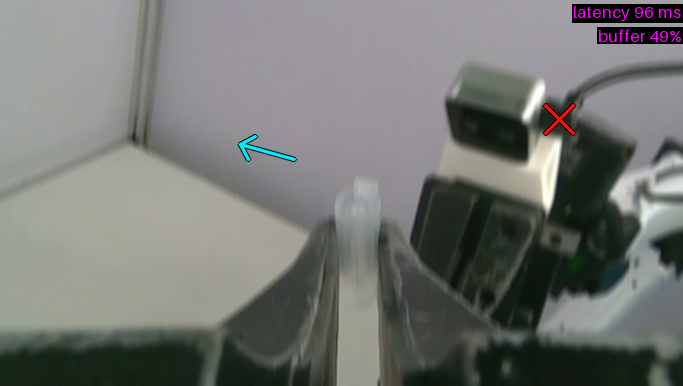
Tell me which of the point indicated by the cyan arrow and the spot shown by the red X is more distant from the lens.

the point indicated by the cyan arrow

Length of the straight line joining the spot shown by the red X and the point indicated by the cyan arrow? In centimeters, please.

approx. 82.2 cm

